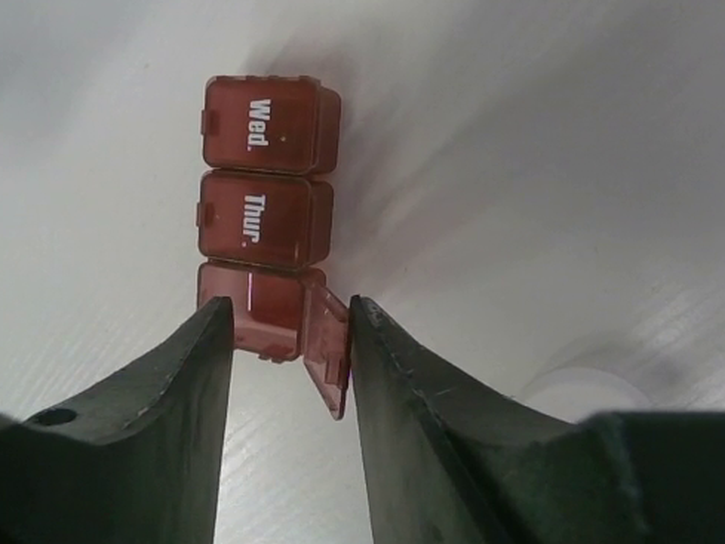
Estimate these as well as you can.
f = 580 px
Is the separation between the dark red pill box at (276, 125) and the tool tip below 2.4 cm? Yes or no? no
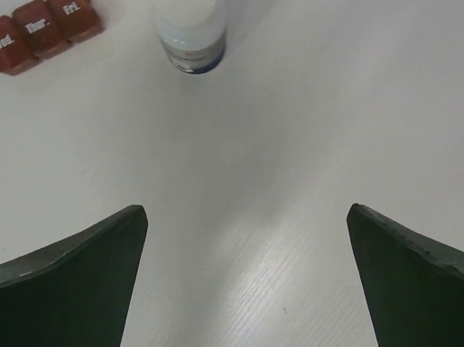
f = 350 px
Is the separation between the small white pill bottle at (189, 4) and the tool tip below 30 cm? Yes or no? yes
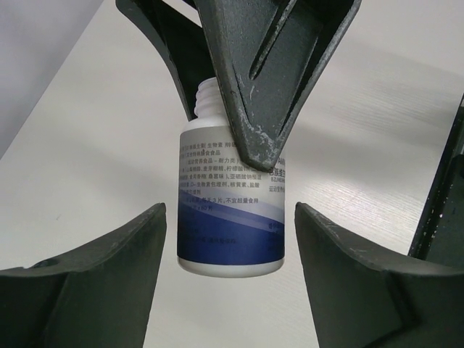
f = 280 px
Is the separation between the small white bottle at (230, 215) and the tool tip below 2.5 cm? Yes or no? no
